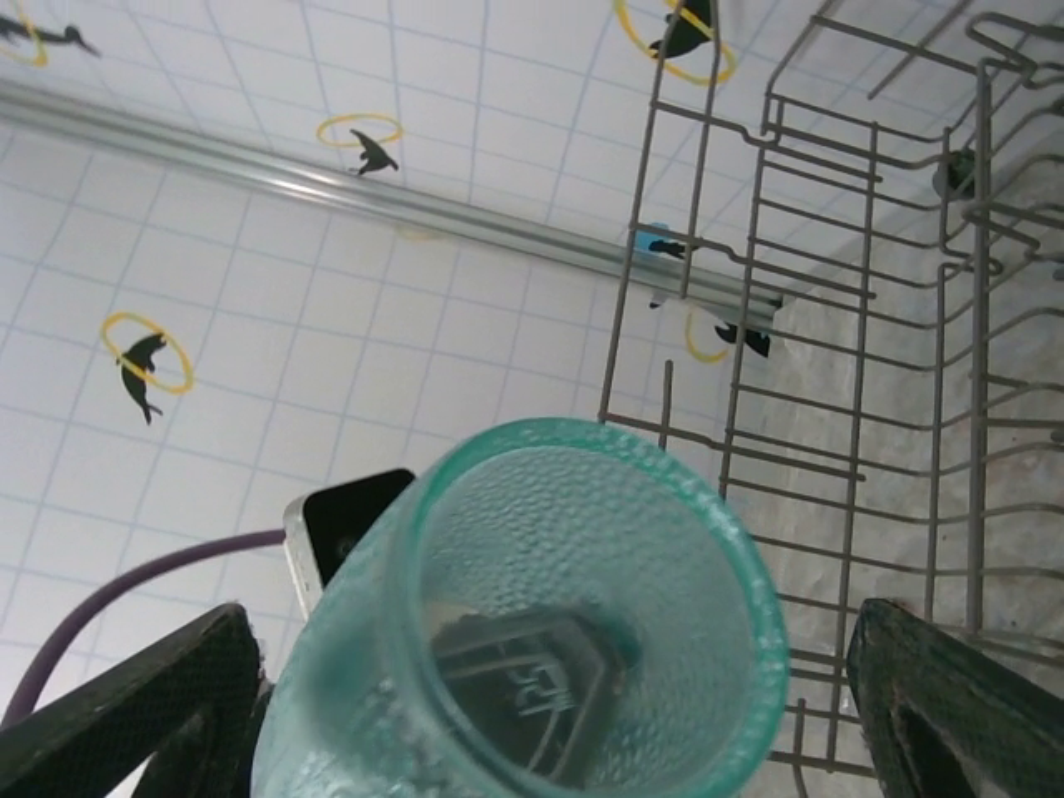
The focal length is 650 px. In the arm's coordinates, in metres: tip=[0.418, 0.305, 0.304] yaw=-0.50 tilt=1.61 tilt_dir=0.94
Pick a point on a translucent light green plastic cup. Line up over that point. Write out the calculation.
Translucent light green plastic cup: pixel (567, 514)
Going straight down, the gripper lands at: (576, 643)
Offset right in the picture ≈ 0.016 m
Offset up in the picture ≈ 0.009 m
Picture right, in the arm's axes = (cos(yaw), sin(yaw)) = (cos(-0.50), sin(-0.50)) = (0.878, -0.479)
Picture up, in the arm's axes = (-sin(yaw), cos(yaw)) = (0.479, 0.878)
Move = offset right × picture right + offset up × picture up = 0.016 × (0.878, -0.479) + 0.009 × (0.479, 0.878) = (0.018, 0.000) m
Target = tip + move = (0.418, 0.305) + (0.018, 0.000) = (0.436, 0.305) m
Length of the move = √(0.018² + 0.000²) = 0.018 m
Lined up to begin with (within 0.02 m)? 0.018 < 0.02, so yes
